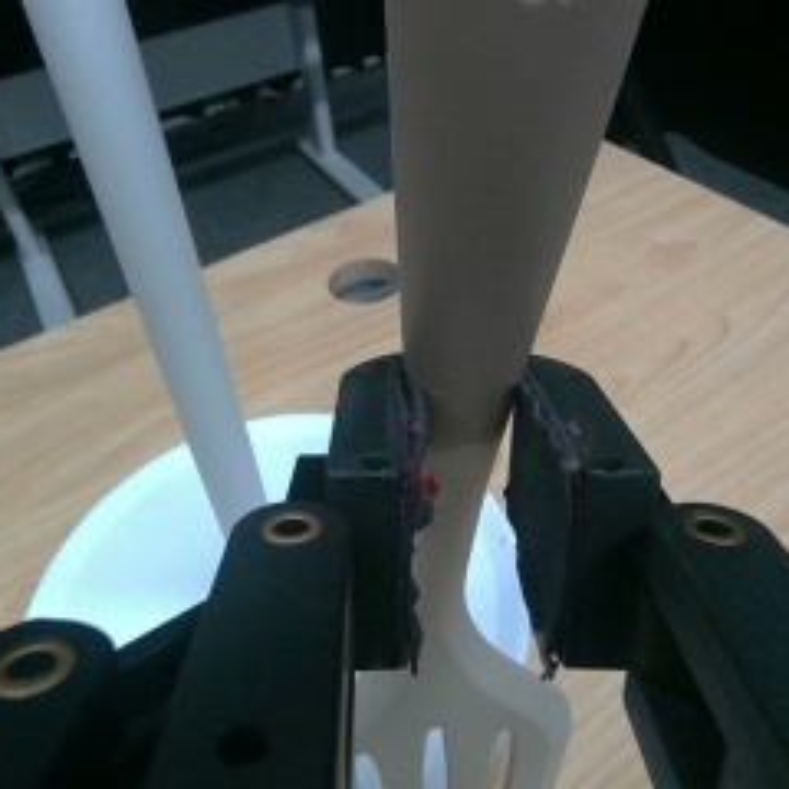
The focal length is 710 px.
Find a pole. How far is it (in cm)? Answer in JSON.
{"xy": [143, 261], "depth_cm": 17.1}
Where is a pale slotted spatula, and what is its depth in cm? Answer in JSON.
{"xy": [488, 198], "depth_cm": 6.6}
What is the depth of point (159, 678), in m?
0.068
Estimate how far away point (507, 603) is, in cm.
28.1
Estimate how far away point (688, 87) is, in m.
1.494
